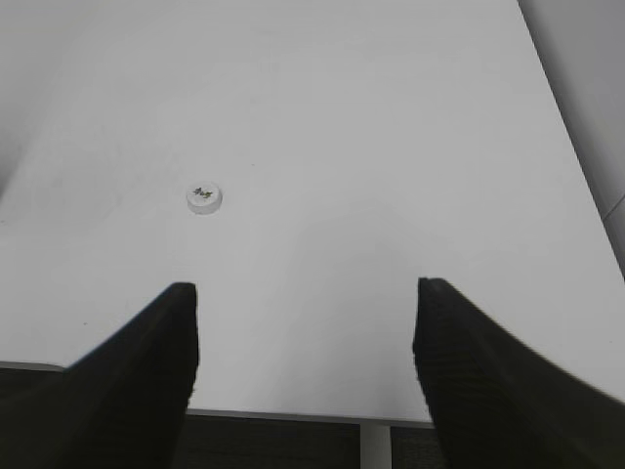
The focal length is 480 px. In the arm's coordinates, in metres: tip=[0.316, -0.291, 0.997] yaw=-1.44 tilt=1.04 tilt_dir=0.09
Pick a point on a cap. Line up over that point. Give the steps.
Cap: at (203, 197)
Where the gripper would land: (276, 465)
Offset right in the picture ≈ -0.070 m
Offset up in the picture ≈ 0.210 m
Picture right, in the arm's axes = (cos(yaw), sin(yaw)) = (cos(-1.44), sin(-1.44)) = (0.130, -0.991)
Picture up, in the arm's axes = (-sin(yaw), cos(yaw)) = (0.991, 0.130)
Move = offset right * picture right + offset up * picture up = -0.070 * (0.130, -0.991) + 0.210 * (0.991, 0.130) = (0.199, 0.097) m
Target = tip + move = (0.316, -0.291) + (0.199, 0.097) = (0.515, -0.194) m
Distance to move = sqrt(0.199^2 + 0.097^2) = 0.221 m
Lined up before the move (within 0.02 m)? 0.221 >= 0.02, so no
